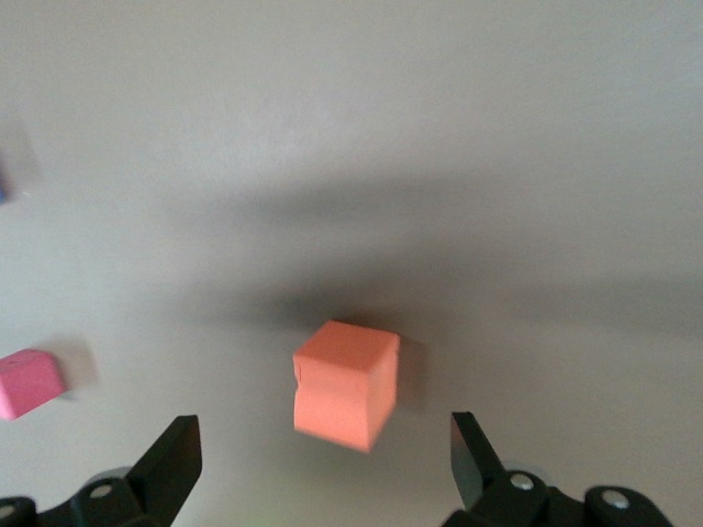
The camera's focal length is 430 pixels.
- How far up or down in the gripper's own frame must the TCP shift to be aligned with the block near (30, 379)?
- 3.3 inches down
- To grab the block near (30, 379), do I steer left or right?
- left
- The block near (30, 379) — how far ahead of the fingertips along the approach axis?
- approx. 10.0 inches
